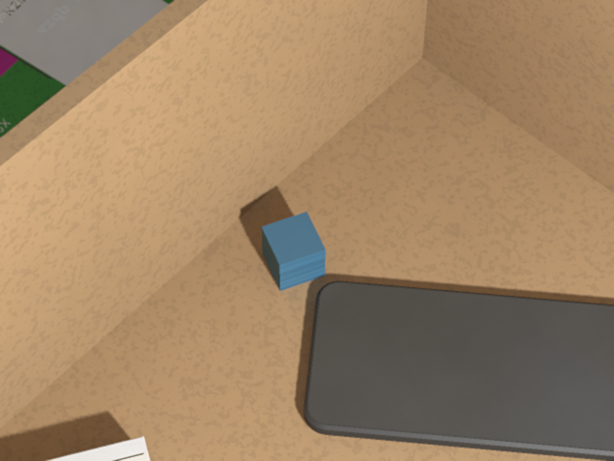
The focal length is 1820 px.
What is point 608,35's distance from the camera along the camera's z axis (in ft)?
2.59

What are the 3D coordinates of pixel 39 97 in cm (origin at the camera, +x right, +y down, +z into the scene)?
(-25.3, -12.6, 172.3)

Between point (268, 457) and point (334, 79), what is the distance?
180 millimetres

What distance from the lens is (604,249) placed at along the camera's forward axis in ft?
2.78

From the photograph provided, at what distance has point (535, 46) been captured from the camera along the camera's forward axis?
83.3cm

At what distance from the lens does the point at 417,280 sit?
838mm

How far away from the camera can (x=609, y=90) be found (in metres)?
0.81

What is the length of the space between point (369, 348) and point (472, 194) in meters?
0.10

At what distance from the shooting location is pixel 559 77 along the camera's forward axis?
0.83 m

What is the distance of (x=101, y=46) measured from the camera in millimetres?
1758

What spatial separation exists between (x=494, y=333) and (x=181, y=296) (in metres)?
0.14

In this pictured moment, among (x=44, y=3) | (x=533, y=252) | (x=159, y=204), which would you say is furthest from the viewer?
(x=44, y=3)

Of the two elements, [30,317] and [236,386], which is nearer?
[30,317]

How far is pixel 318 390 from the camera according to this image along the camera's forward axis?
2.616ft

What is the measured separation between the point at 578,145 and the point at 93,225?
0.807 feet

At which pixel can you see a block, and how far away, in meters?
[294,251], 0.820 meters

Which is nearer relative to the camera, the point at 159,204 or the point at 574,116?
the point at 159,204

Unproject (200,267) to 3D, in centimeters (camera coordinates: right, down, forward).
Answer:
(-4.9, 1.7, 84.1)
